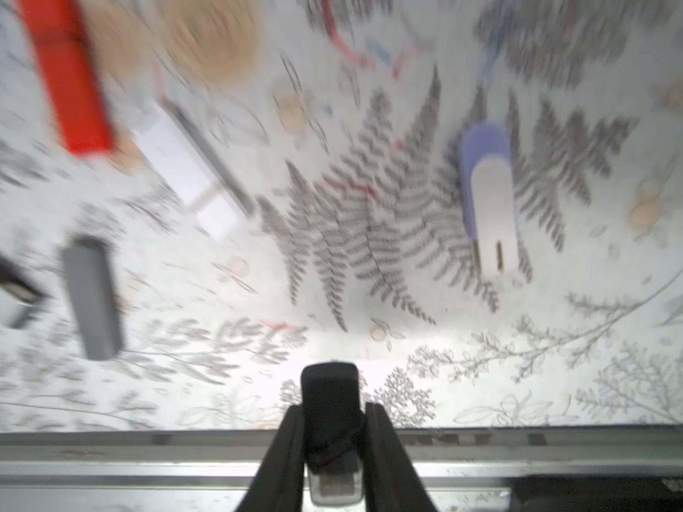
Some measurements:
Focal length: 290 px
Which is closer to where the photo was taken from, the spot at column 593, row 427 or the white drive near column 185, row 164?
The white drive near column 185, row 164
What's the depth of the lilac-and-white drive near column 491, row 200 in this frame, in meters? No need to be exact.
Approx. 0.12 m
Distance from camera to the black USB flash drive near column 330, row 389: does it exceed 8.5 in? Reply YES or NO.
NO
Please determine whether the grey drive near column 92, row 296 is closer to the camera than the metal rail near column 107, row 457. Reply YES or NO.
YES
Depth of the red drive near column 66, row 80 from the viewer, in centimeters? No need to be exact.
Approx. 11 cm
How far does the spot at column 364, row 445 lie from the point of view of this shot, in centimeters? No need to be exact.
Approx. 8 cm
